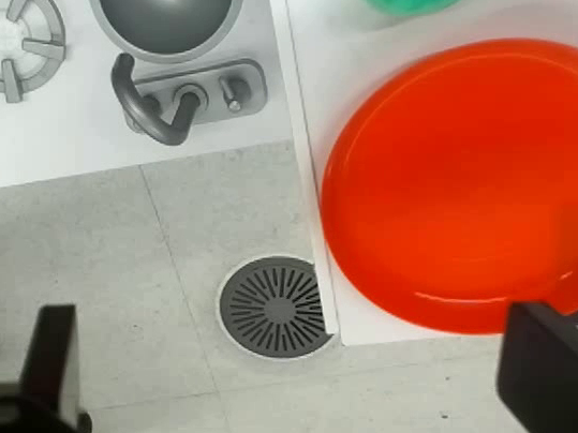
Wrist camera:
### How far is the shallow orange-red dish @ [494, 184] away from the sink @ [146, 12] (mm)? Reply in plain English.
Around 497mm.

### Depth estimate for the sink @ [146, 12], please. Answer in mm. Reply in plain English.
About 848mm.

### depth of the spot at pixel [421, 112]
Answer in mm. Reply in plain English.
468mm from the camera.

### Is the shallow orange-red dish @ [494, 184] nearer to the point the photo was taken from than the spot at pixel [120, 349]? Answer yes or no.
Yes

